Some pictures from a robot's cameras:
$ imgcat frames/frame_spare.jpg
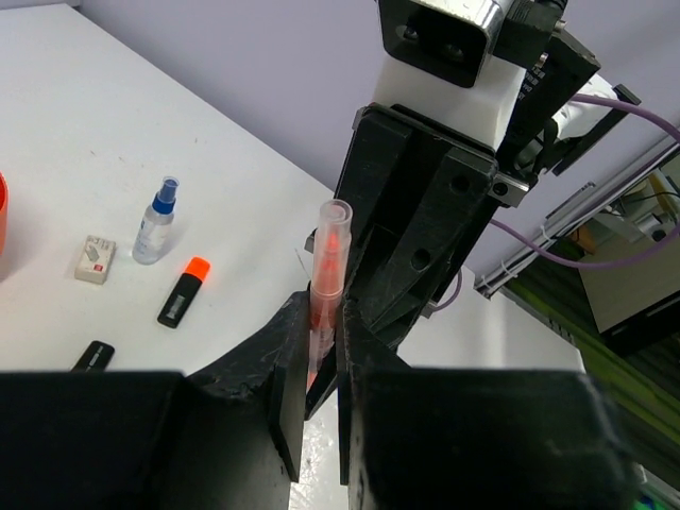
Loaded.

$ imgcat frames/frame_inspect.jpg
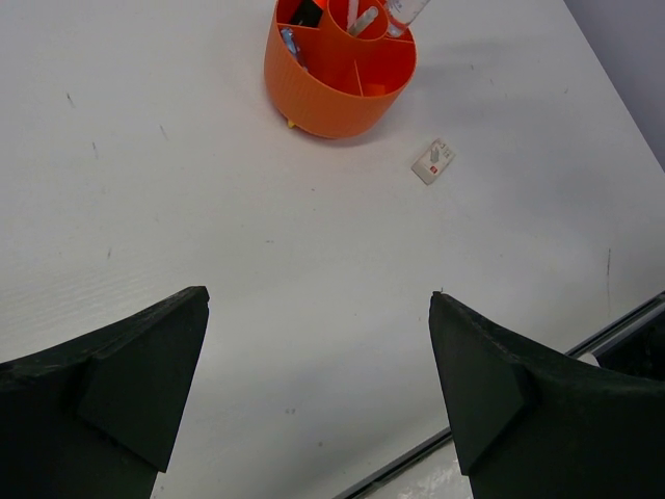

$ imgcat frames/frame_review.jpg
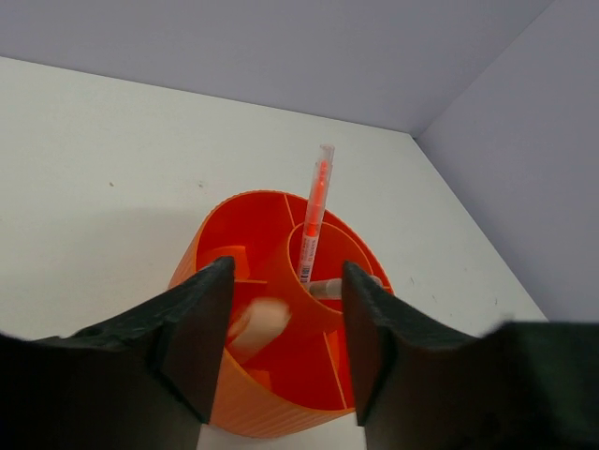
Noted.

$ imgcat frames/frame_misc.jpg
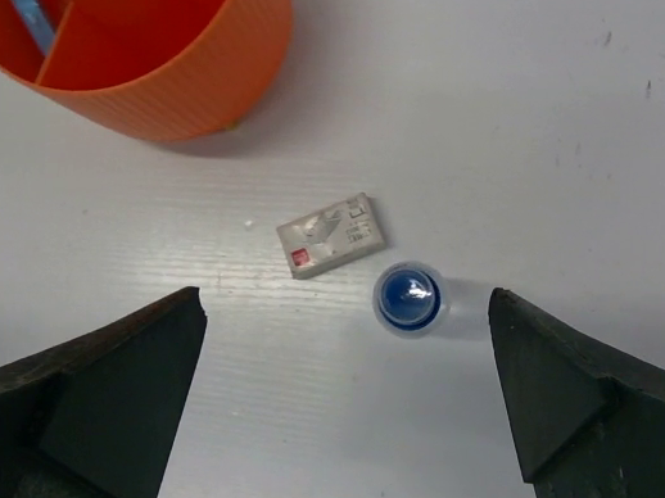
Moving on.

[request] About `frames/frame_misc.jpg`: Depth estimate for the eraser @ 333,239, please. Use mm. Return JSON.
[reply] {"answer_mm": 274}
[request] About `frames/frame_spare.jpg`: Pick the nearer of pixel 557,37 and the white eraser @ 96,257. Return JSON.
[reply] {"answer": "pixel 557,37"}
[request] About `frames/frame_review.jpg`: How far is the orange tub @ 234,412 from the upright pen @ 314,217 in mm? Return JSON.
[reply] {"answer_mm": 113}
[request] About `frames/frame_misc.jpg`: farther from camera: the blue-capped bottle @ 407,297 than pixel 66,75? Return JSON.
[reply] {"answer": false}
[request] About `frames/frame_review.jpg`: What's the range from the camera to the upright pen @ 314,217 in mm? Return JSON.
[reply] {"answer_mm": 207}
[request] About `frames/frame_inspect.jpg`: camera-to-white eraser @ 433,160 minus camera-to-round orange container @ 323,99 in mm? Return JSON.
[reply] {"answer_mm": 102}
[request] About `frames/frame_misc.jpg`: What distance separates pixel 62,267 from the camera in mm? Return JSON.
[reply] {"answer_mm": 323}
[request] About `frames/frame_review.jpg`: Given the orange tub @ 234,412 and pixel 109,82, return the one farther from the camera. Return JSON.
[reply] {"answer": "pixel 109,82"}
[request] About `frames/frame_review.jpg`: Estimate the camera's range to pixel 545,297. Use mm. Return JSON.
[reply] {"answer_mm": 635}
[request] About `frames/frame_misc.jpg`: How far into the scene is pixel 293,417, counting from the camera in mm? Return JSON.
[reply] {"answer_mm": 284}
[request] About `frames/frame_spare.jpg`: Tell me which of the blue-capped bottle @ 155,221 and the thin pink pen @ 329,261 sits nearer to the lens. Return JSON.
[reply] {"answer": "thin pink pen"}
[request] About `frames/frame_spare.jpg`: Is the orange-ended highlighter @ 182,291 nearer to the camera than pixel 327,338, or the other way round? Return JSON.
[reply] {"answer": "pixel 327,338"}
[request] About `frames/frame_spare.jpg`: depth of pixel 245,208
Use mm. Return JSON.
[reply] {"answer_mm": 680}
